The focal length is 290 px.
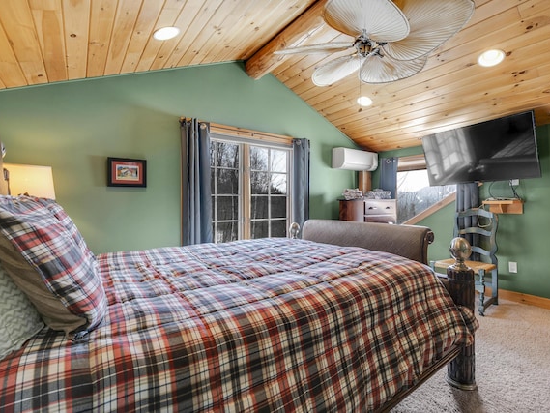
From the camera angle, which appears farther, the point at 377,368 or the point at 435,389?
the point at 435,389

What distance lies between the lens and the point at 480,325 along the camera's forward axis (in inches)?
107

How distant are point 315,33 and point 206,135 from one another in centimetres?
156

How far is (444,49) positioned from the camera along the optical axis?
2722mm

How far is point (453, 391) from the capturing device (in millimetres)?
1763

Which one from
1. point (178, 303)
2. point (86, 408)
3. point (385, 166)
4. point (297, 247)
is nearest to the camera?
point (86, 408)

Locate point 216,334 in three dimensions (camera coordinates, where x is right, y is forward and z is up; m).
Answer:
(-0.17, 0.88, -0.38)

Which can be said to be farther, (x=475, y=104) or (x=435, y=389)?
(x=475, y=104)

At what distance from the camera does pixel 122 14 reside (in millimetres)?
1946

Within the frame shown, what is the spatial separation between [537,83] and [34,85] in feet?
14.8

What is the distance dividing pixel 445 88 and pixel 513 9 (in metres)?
0.97

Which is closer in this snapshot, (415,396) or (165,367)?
(165,367)

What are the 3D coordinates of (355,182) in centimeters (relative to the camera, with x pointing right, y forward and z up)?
(136, 495, 41)

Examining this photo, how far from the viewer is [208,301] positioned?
1.05 m

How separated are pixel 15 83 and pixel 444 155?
4381 millimetres

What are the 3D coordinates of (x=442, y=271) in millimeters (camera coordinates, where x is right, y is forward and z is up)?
(2428, 4190, -939)

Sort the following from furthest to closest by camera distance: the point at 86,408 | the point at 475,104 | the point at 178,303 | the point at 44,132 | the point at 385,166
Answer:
1. the point at 385,166
2. the point at 475,104
3. the point at 44,132
4. the point at 178,303
5. the point at 86,408

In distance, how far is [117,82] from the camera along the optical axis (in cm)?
297

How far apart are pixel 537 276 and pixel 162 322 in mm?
4078

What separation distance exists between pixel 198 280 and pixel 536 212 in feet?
12.5

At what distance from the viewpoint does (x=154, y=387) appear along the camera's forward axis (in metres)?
0.76

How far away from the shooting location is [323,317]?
3.59ft

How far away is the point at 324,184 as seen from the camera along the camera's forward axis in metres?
4.55
